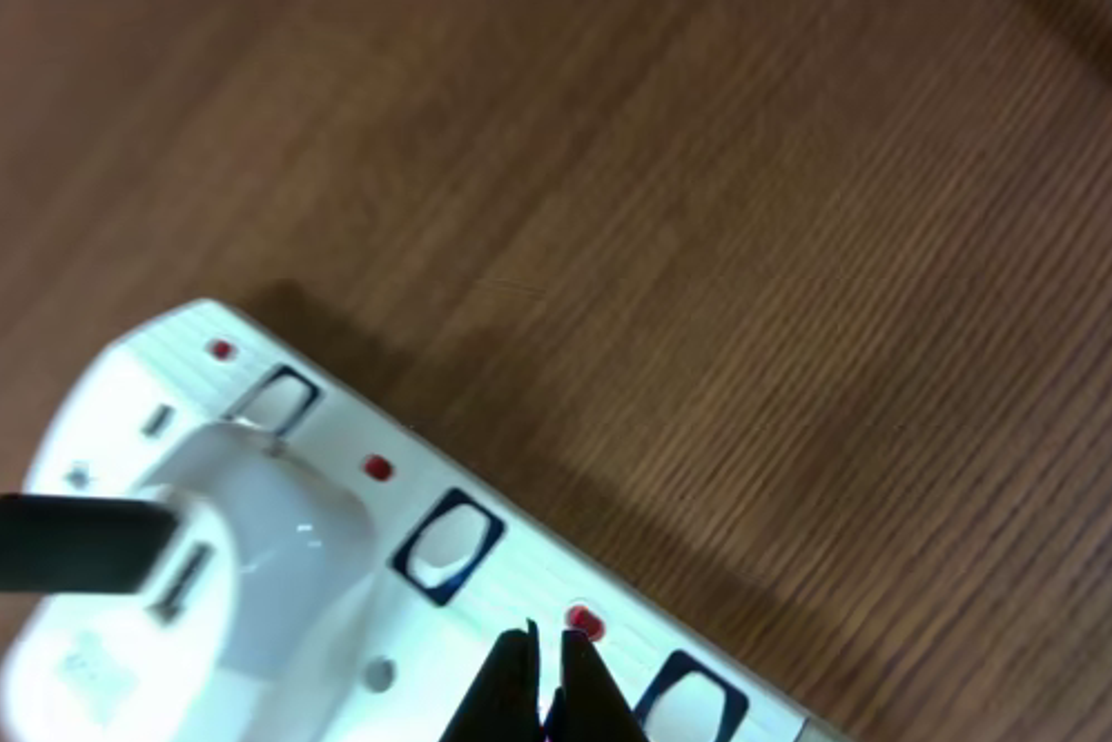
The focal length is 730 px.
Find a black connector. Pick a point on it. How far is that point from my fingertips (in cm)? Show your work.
Where the fingertips would meet: at (544, 665), depth ~ 9.5 cm
Black connector: at (43, 542), depth ~ 10.0 cm
Forward = object depth - fingertip depth = 10.0 - 9.5 = 0.5 cm
Right of the fingertips ~ -7.0 cm
Down from the fingertips ~ -1.5 cm
Total distance = sqrt(forward**2 + right**2 + down**2) = sqrt(0.5**2 + (-7.0)**2 + (-1.5)**2) = 7.2 cm
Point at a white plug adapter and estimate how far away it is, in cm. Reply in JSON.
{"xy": [208, 584], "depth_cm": 11.6}
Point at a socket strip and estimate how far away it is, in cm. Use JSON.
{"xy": [400, 636], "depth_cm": 13.8}
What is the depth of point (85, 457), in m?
0.172
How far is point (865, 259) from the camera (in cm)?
15.5
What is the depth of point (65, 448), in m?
0.175
